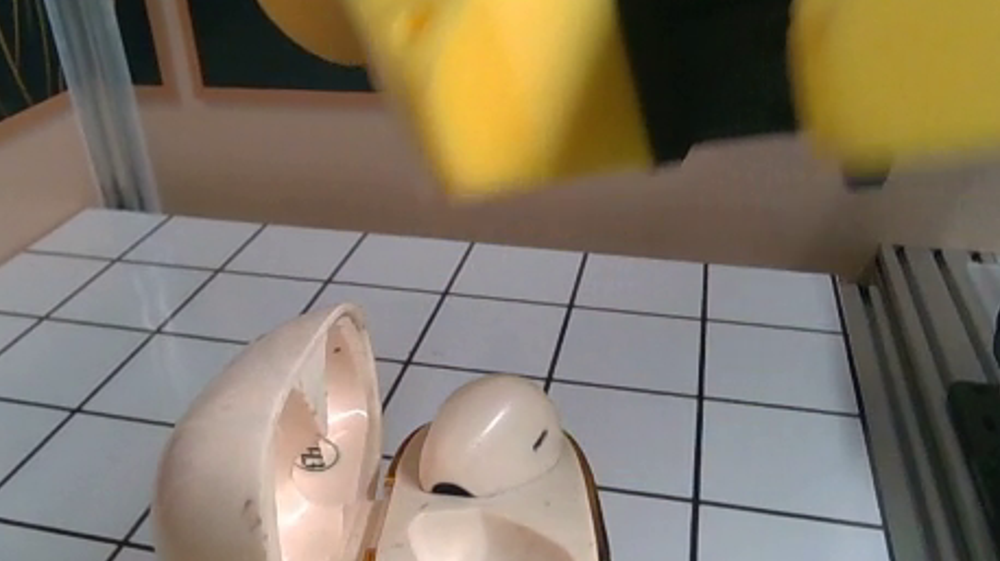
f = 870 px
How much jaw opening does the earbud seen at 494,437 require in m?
approximately 0.015 metres
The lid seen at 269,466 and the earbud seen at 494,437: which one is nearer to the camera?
the lid
